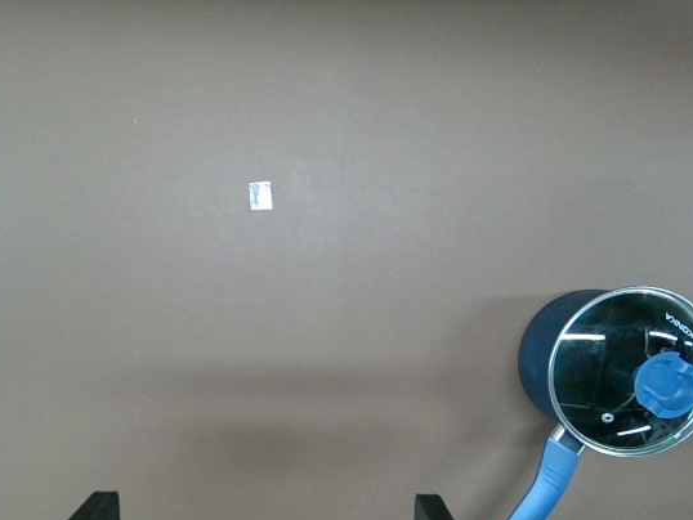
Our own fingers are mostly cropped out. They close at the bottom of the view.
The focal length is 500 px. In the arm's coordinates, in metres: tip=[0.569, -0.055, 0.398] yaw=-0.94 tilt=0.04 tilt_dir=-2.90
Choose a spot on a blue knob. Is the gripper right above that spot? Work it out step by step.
Blue knob: pixel (670, 385)
Going straight down, the gripper lands at: (296, 326)
Offset right in the image: about 0.338 m
Offset up in the image: about -0.043 m
Image right, in the arm's axes = (cos(yaw), sin(yaw)) = (cos(-0.94), sin(-0.94)) = (0.590, -0.808)
Image up, in the arm's axes = (-sin(yaw), cos(yaw)) = (0.808, 0.590)
Move = offset right * image right + offset up * image up = 0.338 * (0.590, -0.808) + (-0.043) * (0.808, 0.590) = (0.165, -0.298) m
Target = tip + move = (0.569, -0.055) + (0.165, -0.298) = (0.734, -0.353) m
Length of the move = sqrt(0.165^2 + (-0.298)^2) = 0.341 m
Lined up (within 0.02 m)? 0.341 >= 0.02, so no
